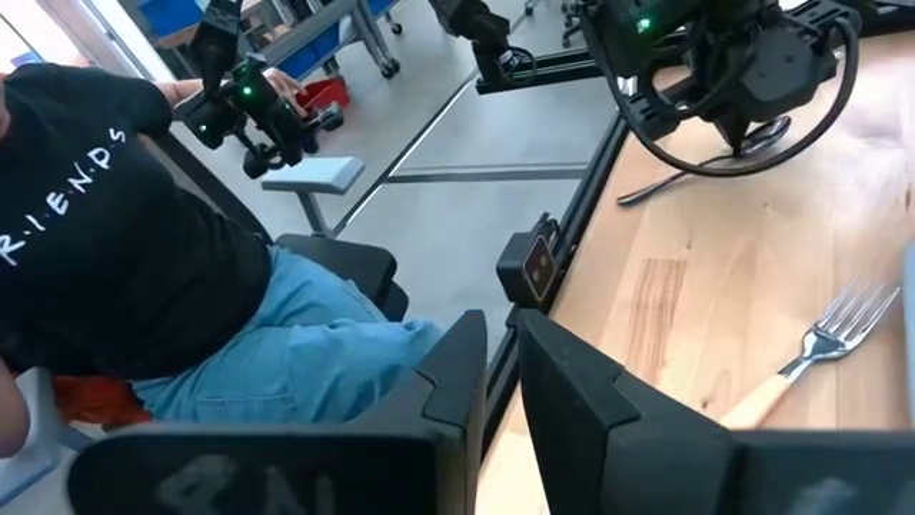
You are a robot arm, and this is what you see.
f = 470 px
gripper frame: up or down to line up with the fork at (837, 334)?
Down.

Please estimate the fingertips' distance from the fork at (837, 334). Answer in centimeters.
Roughly 29.2 cm.

